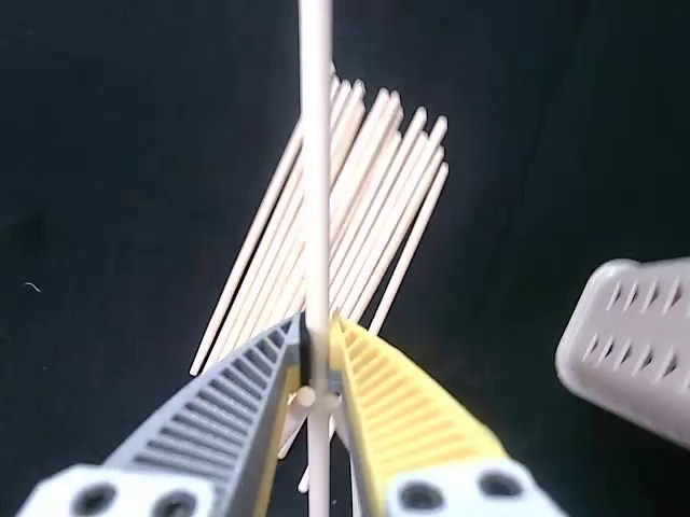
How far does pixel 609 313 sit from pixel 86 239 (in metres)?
0.29

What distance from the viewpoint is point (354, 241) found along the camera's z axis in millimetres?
279

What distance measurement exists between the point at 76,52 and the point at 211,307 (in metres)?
0.18

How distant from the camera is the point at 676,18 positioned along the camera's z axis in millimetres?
271

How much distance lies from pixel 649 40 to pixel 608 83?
3.3cm

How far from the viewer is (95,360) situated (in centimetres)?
28.8

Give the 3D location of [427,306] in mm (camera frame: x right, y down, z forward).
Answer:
(53, 30, 275)

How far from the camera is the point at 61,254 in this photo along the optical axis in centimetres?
29.3

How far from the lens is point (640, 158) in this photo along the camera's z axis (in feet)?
0.88

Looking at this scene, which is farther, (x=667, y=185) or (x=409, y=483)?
(x=667, y=185)

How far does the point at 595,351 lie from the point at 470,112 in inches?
5.59

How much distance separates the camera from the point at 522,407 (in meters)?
0.27

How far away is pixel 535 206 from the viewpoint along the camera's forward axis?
0.27 m

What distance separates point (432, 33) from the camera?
0.28 m

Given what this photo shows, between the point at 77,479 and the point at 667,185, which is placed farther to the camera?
the point at 667,185

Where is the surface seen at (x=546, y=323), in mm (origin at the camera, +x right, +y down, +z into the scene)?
(116, 39, 269)

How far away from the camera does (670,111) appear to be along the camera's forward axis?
26.9 cm

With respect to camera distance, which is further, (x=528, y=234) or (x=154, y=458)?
(x=528, y=234)

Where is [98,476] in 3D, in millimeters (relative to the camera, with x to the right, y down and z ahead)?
(-35, 34, 74)

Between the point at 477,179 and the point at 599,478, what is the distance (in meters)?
0.17

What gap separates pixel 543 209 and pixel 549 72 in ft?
0.25
